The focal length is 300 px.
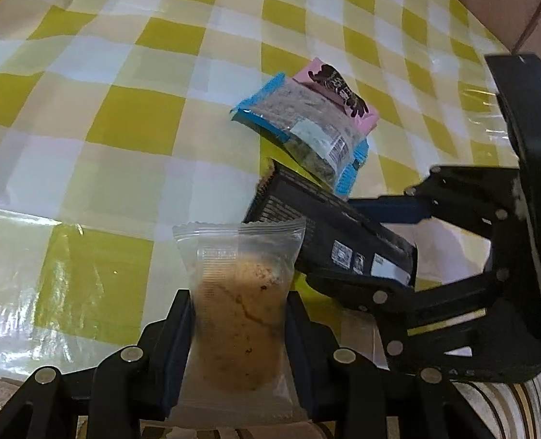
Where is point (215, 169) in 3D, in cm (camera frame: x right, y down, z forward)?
(-3.3, -3.1, 18.0)

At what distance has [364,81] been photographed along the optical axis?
1.003 ft

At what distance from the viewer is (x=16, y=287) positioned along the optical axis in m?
0.11

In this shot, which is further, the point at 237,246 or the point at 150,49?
the point at 150,49

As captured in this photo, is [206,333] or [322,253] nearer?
[206,333]

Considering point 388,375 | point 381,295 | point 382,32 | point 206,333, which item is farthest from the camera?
point 382,32

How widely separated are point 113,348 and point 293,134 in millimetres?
169

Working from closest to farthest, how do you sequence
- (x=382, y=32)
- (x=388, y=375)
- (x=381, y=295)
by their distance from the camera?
(x=388, y=375) < (x=381, y=295) < (x=382, y=32)

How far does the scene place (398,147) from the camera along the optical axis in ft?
0.89

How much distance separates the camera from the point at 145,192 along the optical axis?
156 millimetres

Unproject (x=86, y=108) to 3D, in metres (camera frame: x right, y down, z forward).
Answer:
(-0.120, -0.075, 0.160)

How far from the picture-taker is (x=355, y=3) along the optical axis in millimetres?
342

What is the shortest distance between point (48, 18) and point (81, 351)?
294 millimetres

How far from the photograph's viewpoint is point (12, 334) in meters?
0.10

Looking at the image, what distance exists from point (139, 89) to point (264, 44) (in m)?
0.15

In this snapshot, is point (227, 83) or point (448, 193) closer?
point (448, 193)

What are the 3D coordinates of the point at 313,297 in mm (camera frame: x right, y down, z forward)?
(26, 45, 169)

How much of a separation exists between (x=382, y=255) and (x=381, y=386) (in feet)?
0.39

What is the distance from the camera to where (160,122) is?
0.18 metres

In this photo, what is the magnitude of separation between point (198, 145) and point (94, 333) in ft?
0.42

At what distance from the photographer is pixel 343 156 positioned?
0.676 feet

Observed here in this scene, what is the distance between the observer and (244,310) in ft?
0.35

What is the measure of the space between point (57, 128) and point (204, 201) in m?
0.11
